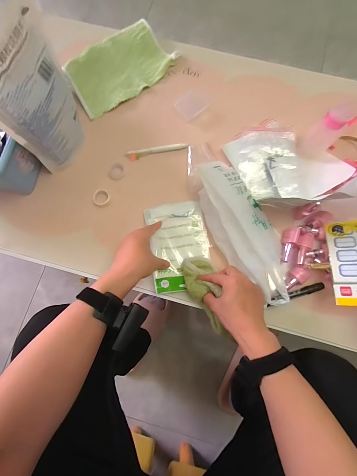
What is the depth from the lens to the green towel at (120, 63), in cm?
55.0
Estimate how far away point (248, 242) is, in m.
0.416
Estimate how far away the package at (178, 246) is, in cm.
46.4
